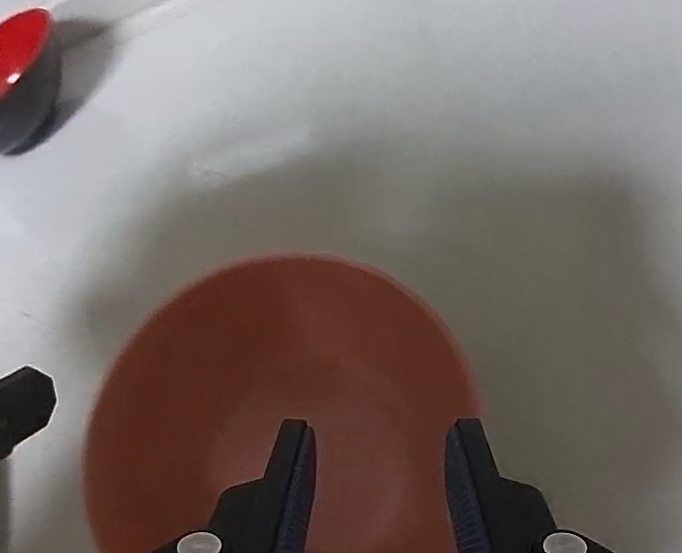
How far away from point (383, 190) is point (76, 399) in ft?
0.60

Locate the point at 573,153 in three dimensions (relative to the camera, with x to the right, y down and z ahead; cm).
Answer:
(11.1, -5.9, 26.1)

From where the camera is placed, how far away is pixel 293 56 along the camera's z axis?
1.123 ft

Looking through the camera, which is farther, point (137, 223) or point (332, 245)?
point (137, 223)

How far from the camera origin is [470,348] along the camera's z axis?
22.9 cm

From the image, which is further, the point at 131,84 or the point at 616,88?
the point at 131,84

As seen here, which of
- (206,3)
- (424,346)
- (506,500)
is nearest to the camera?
(506,500)

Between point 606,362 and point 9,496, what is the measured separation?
28.6 cm

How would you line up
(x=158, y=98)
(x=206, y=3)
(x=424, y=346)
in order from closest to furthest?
(x=424, y=346), (x=158, y=98), (x=206, y=3)

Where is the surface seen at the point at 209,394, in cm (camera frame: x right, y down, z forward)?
(-4.8, 4.3, 20.8)

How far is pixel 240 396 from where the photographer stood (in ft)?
0.70

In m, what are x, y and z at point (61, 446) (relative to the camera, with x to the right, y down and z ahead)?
(-0.137, 0.082, 0.253)

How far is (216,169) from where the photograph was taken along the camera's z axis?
1.021 ft

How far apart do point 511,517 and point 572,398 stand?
0.460ft

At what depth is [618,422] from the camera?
0.652 ft

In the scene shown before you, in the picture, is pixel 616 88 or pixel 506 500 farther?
pixel 616 88

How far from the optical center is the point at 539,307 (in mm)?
229

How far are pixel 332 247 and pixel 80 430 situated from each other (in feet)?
0.49

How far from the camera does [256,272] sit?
0.649 ft

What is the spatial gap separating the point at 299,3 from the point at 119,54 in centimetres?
14.4

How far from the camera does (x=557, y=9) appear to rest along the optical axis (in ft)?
1.02

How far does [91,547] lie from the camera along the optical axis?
0.23m

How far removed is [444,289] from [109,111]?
26.3cm
